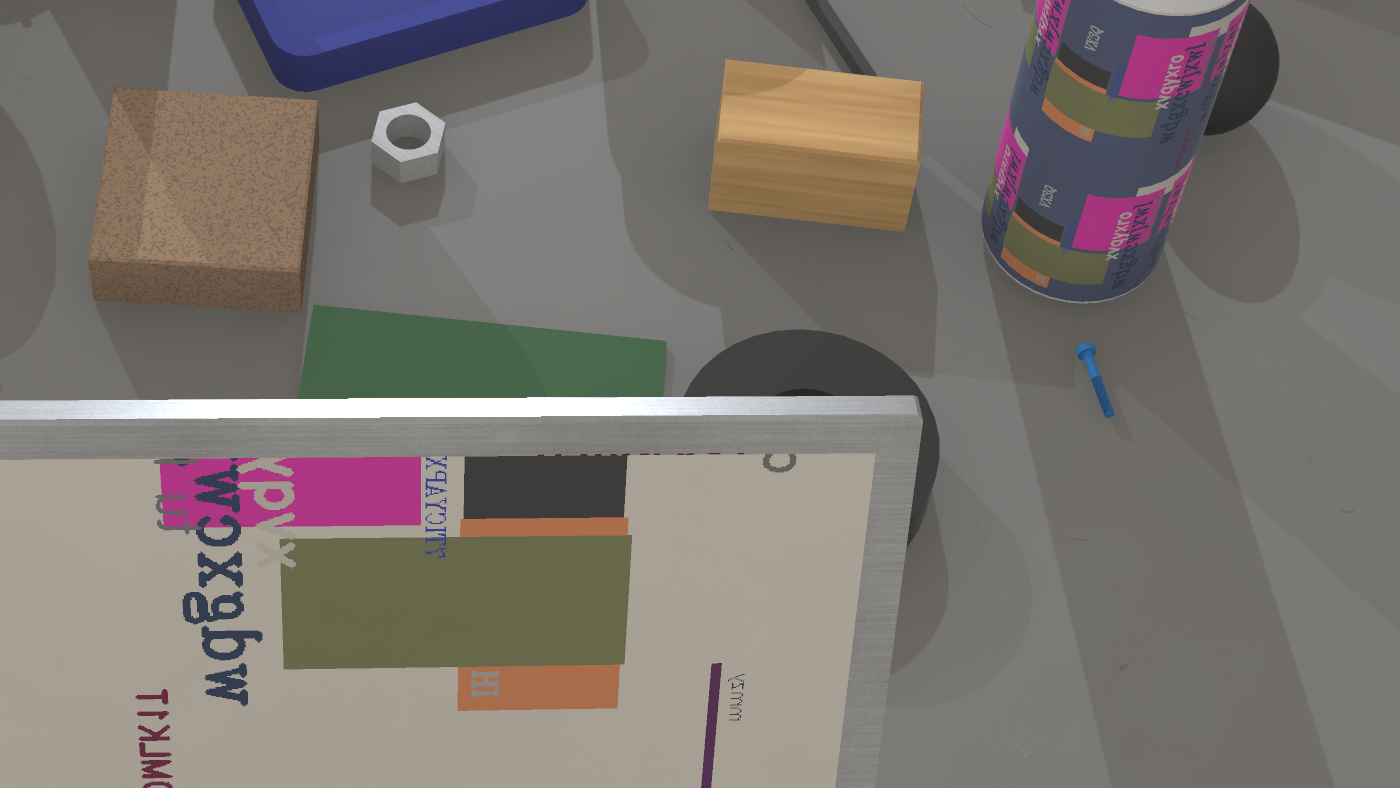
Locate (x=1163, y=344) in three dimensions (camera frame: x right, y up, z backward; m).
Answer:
(0.132, 0.014, -0.877)

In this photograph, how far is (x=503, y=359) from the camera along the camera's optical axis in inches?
33.57

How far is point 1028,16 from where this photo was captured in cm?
94.1

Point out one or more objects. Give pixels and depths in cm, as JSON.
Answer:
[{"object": "block", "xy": [816, 145], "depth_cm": 86.4}, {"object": "box", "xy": [205, 200], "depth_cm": 85.2}]

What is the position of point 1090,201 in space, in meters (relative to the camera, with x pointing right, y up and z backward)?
(0.106, 0.052, -0.838)

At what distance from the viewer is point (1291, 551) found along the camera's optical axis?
0.842m

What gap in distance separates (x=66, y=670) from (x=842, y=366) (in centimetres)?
26.7

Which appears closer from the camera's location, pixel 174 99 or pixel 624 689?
pixel 624 689

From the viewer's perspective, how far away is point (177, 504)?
62.1 centimetres

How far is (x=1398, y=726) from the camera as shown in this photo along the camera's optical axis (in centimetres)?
81.5

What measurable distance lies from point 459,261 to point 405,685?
238 mm

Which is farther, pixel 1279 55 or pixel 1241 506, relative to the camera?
pixel 1279 55

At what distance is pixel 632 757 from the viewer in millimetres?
676

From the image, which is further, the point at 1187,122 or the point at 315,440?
the point at 1187,122

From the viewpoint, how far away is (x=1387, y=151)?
92.3 centimetres

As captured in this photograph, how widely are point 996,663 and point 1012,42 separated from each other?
21.4 cm

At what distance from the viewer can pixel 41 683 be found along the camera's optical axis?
0.648 m

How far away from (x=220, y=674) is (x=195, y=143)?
9.88 inches
